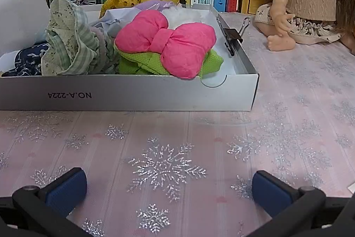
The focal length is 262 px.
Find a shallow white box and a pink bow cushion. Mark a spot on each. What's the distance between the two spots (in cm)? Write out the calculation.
Shallow white box: pixel (101, 96), depth: about 19.4 cm
Pink bow cushion: pixel (166, 41), depth: about 17.5 cm
Offset in the image plane: about 6.2 cm
Depth offset = 19.4 - 17.5 = 1.9 cm
Distance = sqrt(offset in the image plane^2 + depth offset^2) = sqrt(6.2^2 + 1.9^2) = 6.5 cm
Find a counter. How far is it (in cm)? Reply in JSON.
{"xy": [333, 132], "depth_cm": 19.2}
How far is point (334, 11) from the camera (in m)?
0.34
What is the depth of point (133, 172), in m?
0.16
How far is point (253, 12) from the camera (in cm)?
43.9
